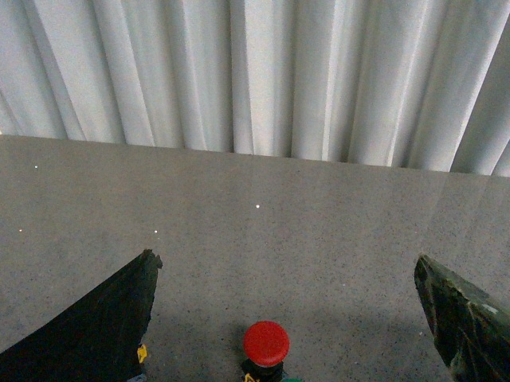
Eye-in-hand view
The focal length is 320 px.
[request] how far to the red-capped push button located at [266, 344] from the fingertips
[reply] 18.3 centimeters
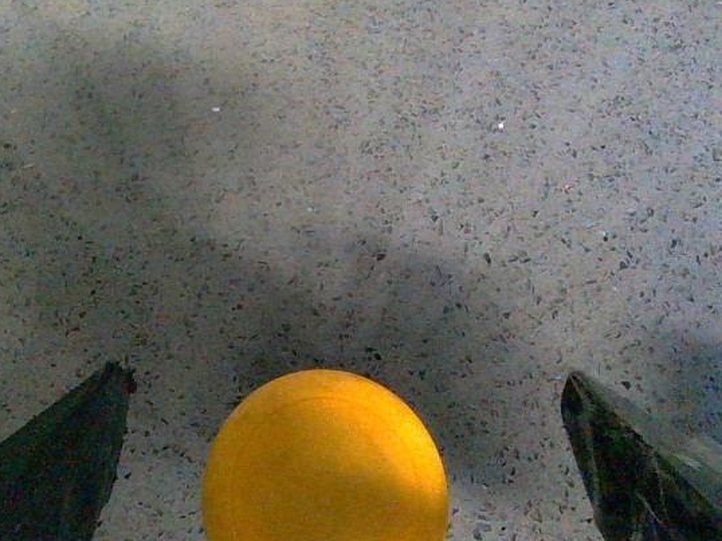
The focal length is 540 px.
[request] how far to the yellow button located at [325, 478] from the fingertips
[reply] 2.7 centimeters
